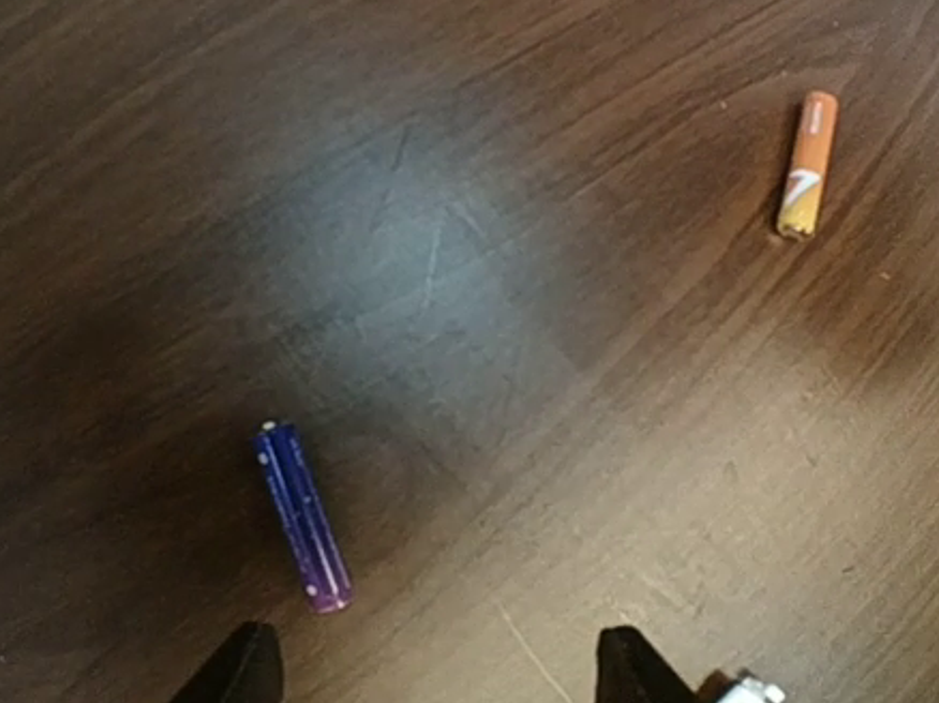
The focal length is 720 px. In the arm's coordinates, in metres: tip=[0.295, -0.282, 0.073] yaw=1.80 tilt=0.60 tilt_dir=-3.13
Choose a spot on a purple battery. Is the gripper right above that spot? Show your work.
Purple battery: at (303, 515)
Going straight down, the gripper lands at: (395, 561)
Error right in the image ≈ -0.021 m
Error up in the image ≈ 0.013 m
Image right, in the arm's axes = (cos(yaw), sin(yaw)) = (cos(1.80), sin(1.80)) = (-0.227, 0.974)
Image up, in the arm's axes = (-sin(yaw), cos(yaw)) = (-0.974, -0.227)
Move = error right * image right + error up * image up = -0.021 * (-0.227, 0.974) + 0.013 * (-0.974, -0.227) = (-0.008, -0.023) m
New position = tip + move = (0.295, -0.282) + (-0.008, -0.023) = (0.287, -0.305) m
Length of the move = sqrt((-0.008)^2 + (-0.023)^2) = 0.024 m
Lined up (within 0.02 m)? 0.024 >= 0.02, so no
